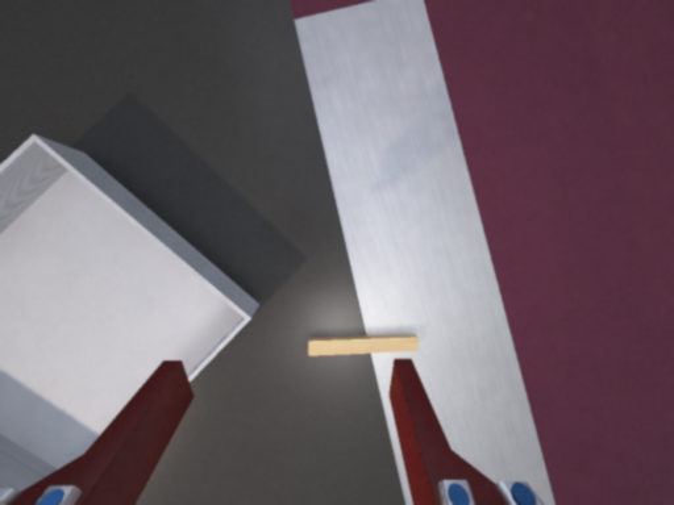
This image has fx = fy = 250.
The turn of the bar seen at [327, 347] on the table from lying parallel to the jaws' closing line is 2°.
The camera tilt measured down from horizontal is 81°.
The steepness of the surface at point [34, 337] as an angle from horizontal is 0°.
